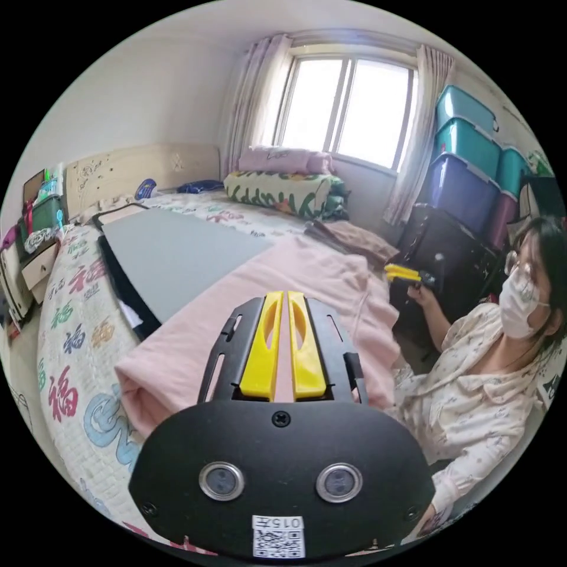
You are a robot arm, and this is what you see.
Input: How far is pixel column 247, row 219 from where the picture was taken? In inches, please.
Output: 41.7 in
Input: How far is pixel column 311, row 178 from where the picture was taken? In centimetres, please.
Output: 119.1 cm
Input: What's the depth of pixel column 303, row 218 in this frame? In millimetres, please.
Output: 1322 mm
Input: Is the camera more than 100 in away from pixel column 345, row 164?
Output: no
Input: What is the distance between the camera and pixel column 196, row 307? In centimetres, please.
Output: 36.4 cm
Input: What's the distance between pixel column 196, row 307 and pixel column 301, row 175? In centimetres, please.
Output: 139.3 cm
